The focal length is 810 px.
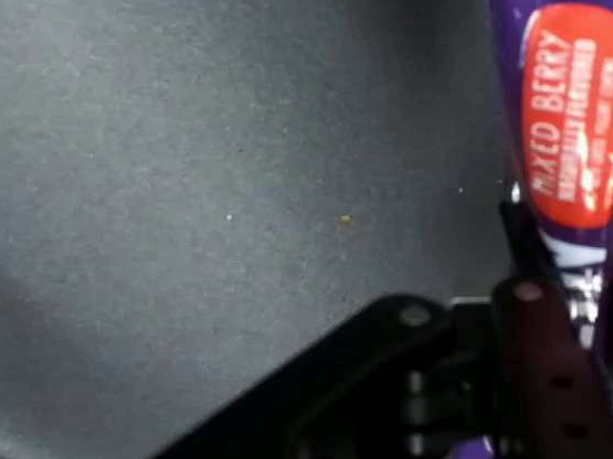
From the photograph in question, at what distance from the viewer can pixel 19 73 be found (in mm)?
206

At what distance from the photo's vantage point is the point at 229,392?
0.25 meters

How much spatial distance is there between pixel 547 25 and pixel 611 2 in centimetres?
1.1

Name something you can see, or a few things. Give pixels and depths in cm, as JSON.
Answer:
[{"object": "purple bar", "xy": [579, 100], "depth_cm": 12.8}, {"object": "black pan", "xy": [86, 147], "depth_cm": 21.4}]

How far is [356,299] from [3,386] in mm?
101

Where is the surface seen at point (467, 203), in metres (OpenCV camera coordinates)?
(0.045, -0.007, 0.220)

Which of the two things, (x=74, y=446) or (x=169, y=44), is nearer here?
(x=169, y=44)

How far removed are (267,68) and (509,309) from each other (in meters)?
0.11

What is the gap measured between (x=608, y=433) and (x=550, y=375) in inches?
0.49

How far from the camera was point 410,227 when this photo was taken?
223mm

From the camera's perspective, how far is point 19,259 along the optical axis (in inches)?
8.96

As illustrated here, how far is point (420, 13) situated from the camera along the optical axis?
198 millimetres

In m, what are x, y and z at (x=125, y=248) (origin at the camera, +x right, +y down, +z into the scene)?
(-0.048, 0.005, 0.226)

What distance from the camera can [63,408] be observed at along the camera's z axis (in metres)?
0.25

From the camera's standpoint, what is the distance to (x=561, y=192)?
0.442 feet

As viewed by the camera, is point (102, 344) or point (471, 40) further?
point (102, 344)

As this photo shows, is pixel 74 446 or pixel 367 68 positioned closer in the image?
pixel 367 68

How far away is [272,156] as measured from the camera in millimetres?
214
